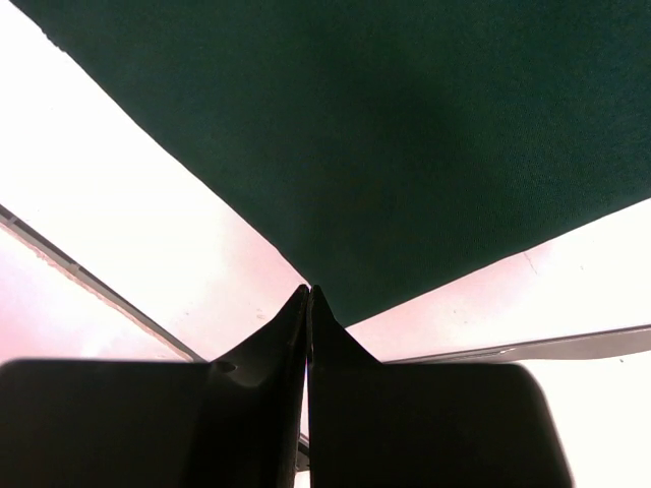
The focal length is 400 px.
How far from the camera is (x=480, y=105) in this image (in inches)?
6.80

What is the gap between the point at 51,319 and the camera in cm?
39.1

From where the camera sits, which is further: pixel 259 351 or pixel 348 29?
pixel 348 29

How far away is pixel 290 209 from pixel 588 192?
15.2 centimetres

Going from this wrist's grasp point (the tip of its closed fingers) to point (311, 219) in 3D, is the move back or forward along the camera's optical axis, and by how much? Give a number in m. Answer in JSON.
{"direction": "forward", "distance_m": 0.084}

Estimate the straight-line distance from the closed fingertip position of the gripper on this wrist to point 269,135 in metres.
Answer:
0.098

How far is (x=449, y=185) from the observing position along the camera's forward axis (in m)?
0.200

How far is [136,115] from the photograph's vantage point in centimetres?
21.6

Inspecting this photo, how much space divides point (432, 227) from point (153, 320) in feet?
0.872

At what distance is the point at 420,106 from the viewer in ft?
0.589

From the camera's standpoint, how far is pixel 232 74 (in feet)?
0.623

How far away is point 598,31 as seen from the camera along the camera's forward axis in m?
0.147

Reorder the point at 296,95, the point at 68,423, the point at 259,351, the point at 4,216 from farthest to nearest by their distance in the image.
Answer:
the point at 4,216, the point at 296,95, the point at 259,351, the point at 68,423

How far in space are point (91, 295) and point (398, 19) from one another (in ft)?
1.078

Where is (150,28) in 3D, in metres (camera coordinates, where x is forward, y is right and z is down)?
(0.185, -0.082, -0.104)

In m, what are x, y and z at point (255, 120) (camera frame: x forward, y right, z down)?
(0.203, -0.036, -0.066)

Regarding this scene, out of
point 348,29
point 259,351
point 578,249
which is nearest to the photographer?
point 259,351

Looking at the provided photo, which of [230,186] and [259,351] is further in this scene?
[230,186]

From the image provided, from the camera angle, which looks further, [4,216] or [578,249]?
[4,216]

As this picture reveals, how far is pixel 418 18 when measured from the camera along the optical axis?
0.158m

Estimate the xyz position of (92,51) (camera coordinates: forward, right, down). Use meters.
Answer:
(0.197, -0.117, -0.100)

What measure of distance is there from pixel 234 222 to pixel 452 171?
137 mm

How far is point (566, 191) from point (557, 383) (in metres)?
0.163

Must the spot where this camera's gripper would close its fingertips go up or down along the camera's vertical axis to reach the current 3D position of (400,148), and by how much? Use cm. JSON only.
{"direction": "up", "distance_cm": 6.6}

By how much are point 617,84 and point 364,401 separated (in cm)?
18.4

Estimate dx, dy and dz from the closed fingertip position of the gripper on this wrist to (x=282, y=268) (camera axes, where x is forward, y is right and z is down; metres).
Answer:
(0.124, -0.024, -0.004)

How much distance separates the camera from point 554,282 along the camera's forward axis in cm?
22.7
